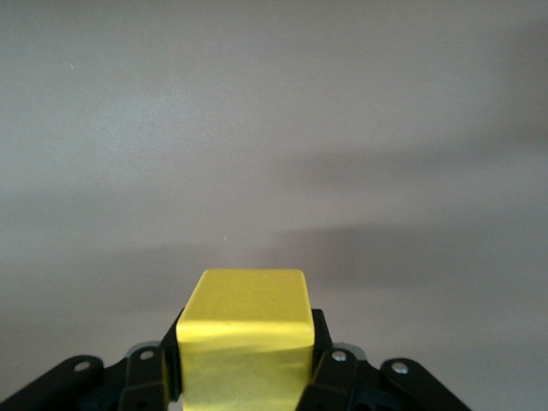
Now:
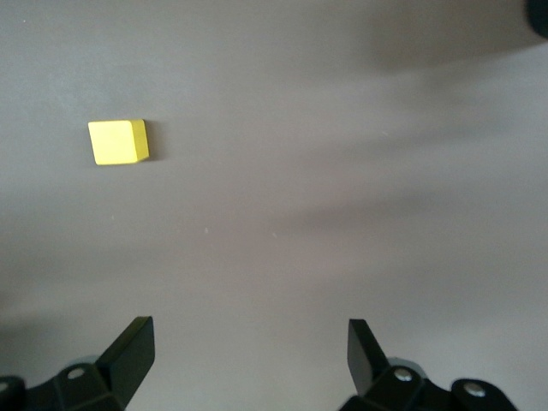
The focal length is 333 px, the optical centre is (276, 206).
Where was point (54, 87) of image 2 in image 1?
[107, 156]
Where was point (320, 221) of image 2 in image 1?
[495, 361]
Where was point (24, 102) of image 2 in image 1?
[64, 176]
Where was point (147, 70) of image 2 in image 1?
[244, 131]
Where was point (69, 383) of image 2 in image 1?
on the gripper
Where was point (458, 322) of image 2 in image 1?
out of view
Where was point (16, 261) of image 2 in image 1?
hidden
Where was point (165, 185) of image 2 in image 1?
hidden
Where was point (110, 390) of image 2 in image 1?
on the gripper
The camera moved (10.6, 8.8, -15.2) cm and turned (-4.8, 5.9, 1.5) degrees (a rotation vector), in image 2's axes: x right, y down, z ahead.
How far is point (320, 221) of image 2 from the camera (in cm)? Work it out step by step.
Same point in image 1: (495, 361)
Lens distortion: small
Corrected for the turn = (495, 361) rotated by (4.8, -5.9, -1.5) degrees = (446, 316)
Parallax in x = 446 - 320 = 126 px
Pixels from centre = 446 - 276 = 170 px
Depth = (focal length * move right - pixels from centre * move ahead) / parallax = (333 * 10.6 - 170 * (-15.2)) / 126 = (3529.8 - (-2584)) / 126 = 6113.8 / 126 = 48.5 cm
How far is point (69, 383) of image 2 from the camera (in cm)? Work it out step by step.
Same point in image 1: it moves with the camera, so can't triangulate
Depth by eye ≈ 10.1 cm
